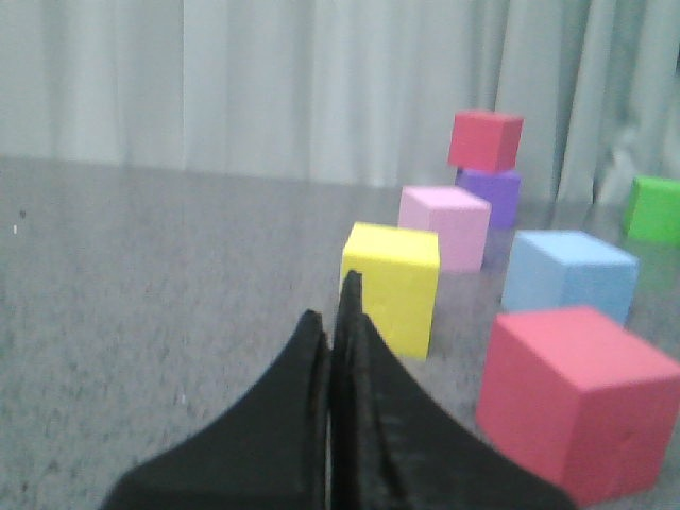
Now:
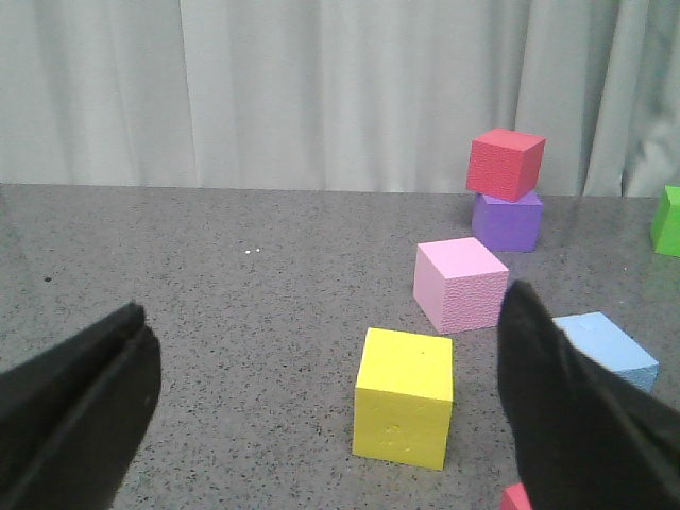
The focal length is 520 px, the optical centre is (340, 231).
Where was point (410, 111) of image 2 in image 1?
[395, 105]
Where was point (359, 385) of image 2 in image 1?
[346, 254]
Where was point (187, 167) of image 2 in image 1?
[174, 149]
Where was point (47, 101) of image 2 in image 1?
[41, 75]
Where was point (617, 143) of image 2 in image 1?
[589, 147]
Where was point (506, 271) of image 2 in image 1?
[488, 210]
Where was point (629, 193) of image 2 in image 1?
[600, 200]
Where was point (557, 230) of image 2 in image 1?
[534, 216]
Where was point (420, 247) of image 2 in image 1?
[404, 192]
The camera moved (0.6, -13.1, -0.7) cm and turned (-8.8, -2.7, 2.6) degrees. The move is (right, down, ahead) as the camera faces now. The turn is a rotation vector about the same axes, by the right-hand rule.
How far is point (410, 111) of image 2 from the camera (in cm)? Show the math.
Match in image 1: (395, 105)
Lens distortion: small
Corrected for the turn = (395, 105) rotated by (8.8, 2.7, -2.6) degrees = (415, 12)
Parallax in y = 12 − 111 = -99 px
Pixels from centre = 12 − 231 = -219 px
Depth = (focal length × move down − pixels from centre × move ahead) / parallax = (520 × (-13.1) − (-219) × (-0.7)) / (-99) = (-6812 − 153.3) / (-99) = -6965.3 / (-99) = 70.4 cm
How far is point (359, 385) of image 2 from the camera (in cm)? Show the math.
Match in image 1: (346, 254)
Lens distortion: small
Corrected for the turn = (346, 254) rotated by (8.8, 2.7, -2.6) degrees = (370, 173)
Parallax in y = 173 − 385 = -212 px
Pixels from centre = 173 − 231 = -58 px
Depth = (focal length × move down − pixels from centre × move ahead) / parallax = (520 × (-13.1) − (-58) × (-0.7)) / (-212) = (-6812 − 40.6) / (-212) = -6852.6 / (-212) = 32.3 cm
